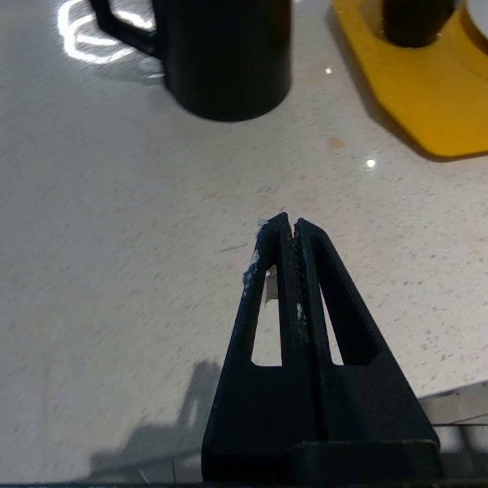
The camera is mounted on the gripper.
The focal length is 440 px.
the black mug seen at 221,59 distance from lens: 15.3 inches.
